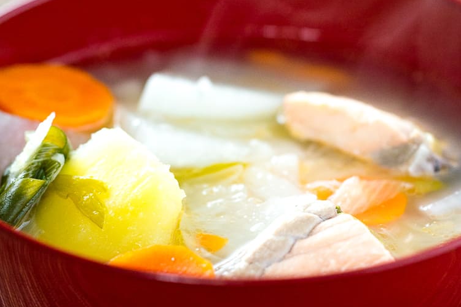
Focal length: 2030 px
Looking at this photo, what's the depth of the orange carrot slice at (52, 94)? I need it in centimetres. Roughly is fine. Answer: 41 centimetres.
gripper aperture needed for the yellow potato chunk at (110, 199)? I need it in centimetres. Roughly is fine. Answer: 3 centimetres.
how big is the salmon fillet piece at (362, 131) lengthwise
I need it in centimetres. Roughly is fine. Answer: 3 centimetres.
